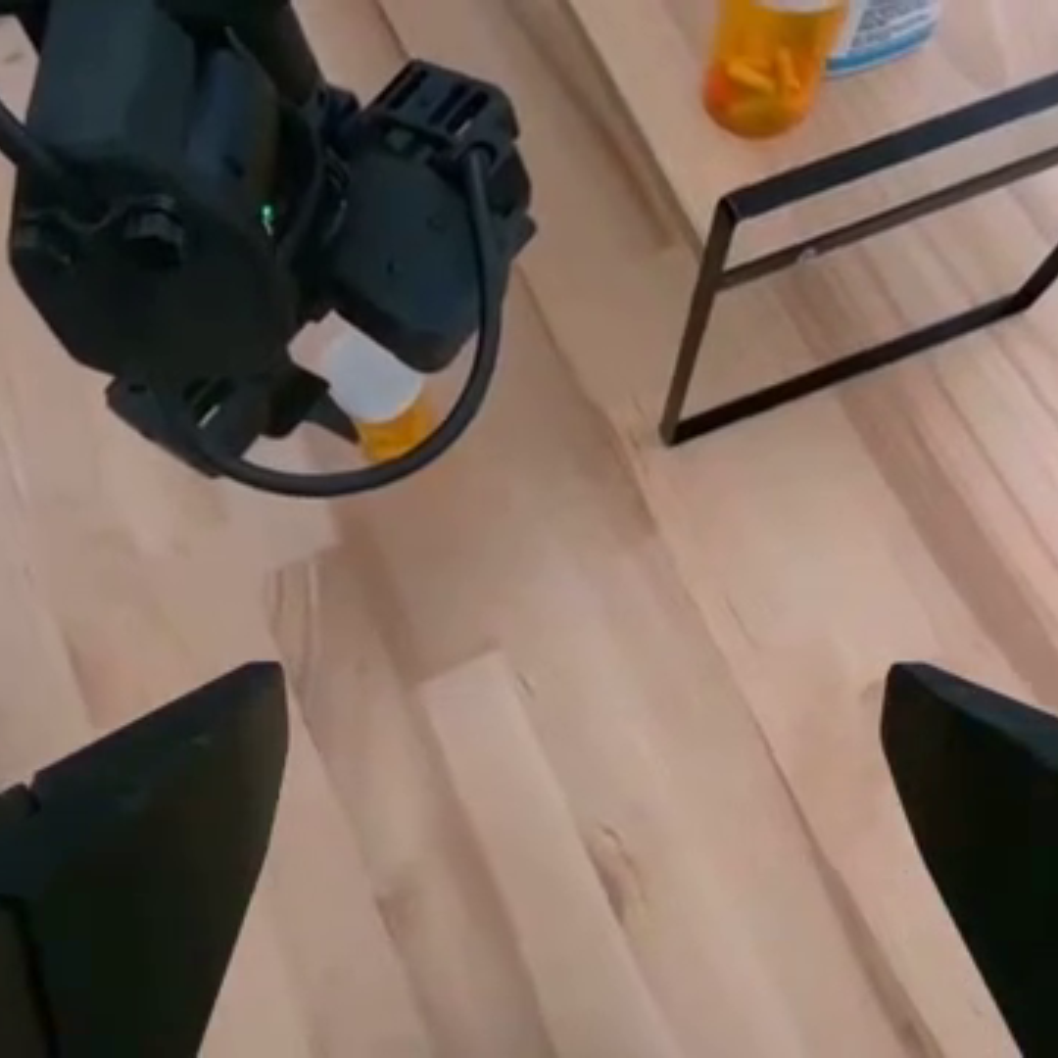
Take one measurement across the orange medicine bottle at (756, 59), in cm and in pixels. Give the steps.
Physical span ≈ 3.9 cm
Endpoints: (715, 49), (823, 76)
Apparent span = sqrt((823 - 715)^2 + (76 - 49)^2) = 111 px
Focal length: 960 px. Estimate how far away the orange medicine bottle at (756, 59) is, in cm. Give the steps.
Distance = focal length * physical span / apparent span = 960 * 3.9 / 111 = 33.7 cm
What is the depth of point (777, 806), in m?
0.417
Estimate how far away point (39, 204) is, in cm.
20.5
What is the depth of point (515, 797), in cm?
42.2
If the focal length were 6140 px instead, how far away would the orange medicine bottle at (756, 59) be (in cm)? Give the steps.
Distance = focal length * physical span / apparent span = 6140 * 3.9 / 111 = 215.7 cm
